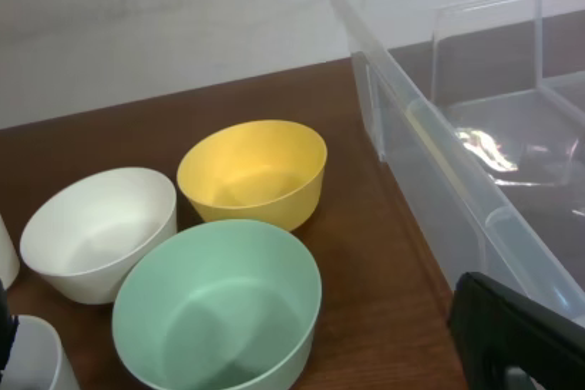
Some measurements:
Input: Horizontal alignment with the round white cup at (100, 224) requires moving which way, left or right?
Output: Left
Input: Which way is the container at (521, 43), left or right of the gripper jaws?
Output: Right
Input: In the direction the gripper is pointing, how far off is the container at (521, 43)? Give it in mm.
Output: 358 millimeters
